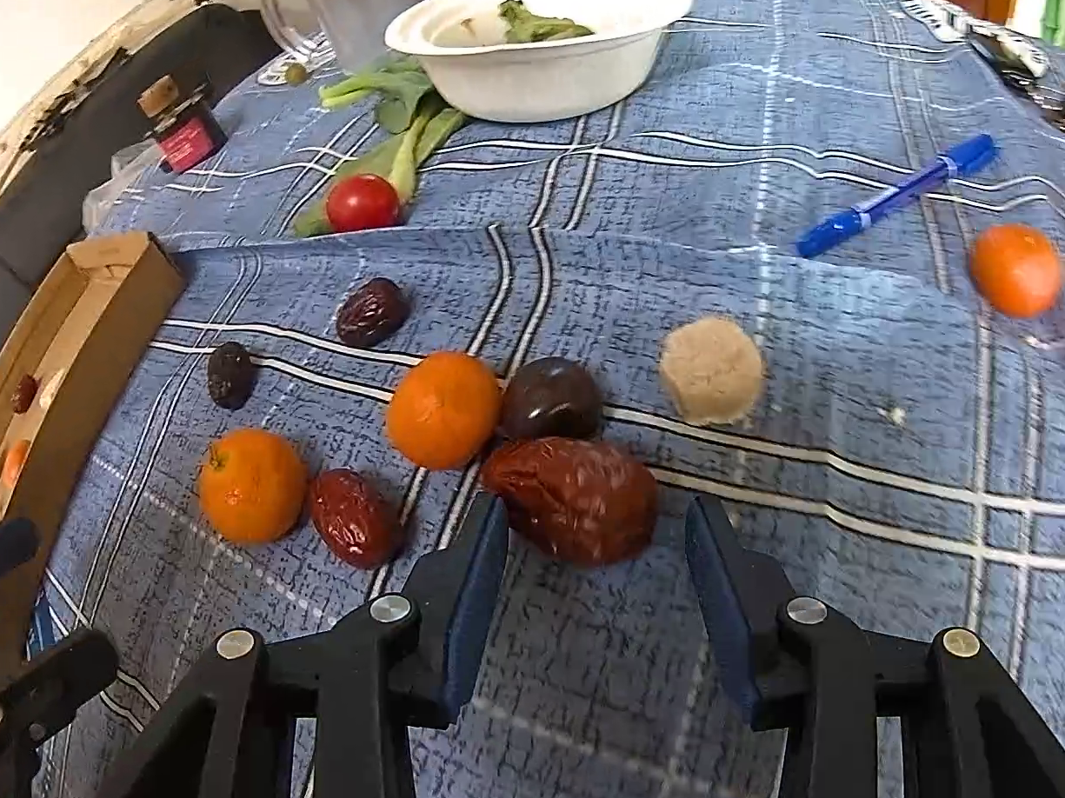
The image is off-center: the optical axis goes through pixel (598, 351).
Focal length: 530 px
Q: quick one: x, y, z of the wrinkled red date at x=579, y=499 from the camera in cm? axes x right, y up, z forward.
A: (-0.3, -2.8, 11.3)
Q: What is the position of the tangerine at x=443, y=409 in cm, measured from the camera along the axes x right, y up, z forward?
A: (-3.6, -1.0, 12.7)
